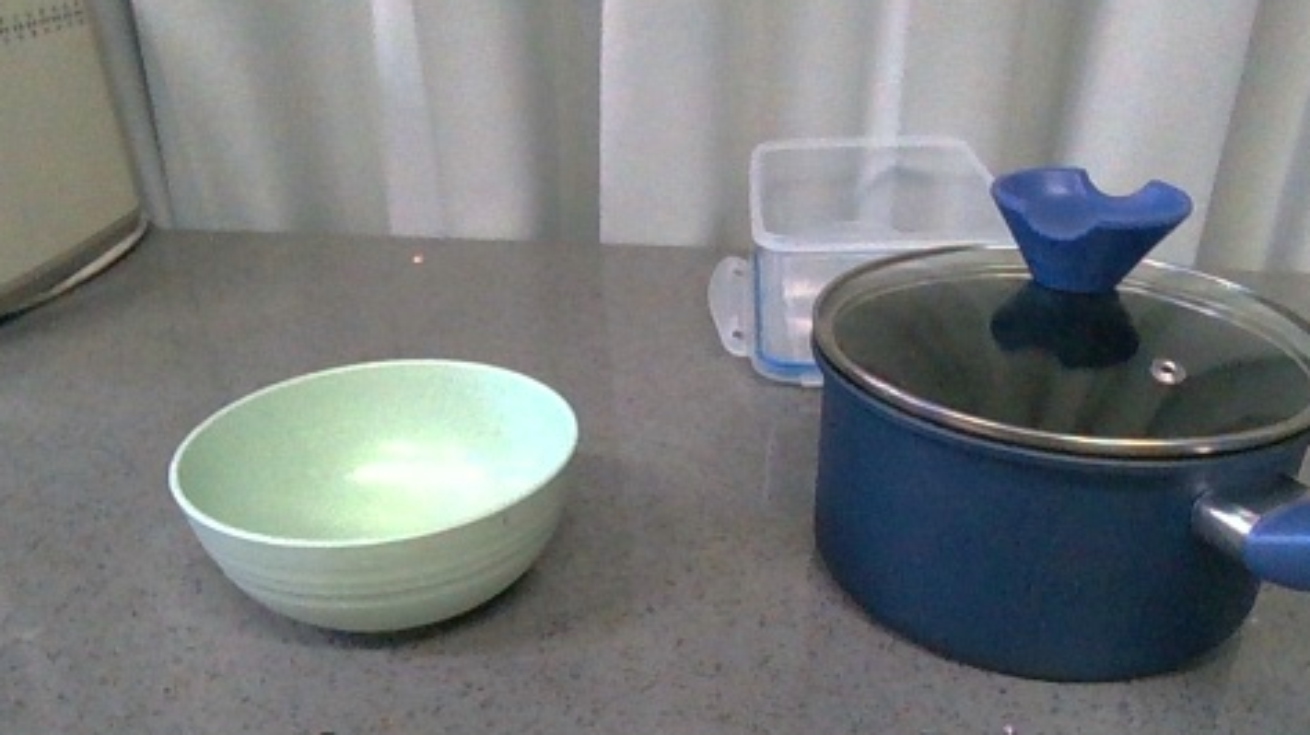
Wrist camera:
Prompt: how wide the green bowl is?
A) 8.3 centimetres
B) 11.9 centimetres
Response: B) 11.9 centimetres

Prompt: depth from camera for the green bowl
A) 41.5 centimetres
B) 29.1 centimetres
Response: A) 41.5 centimetres

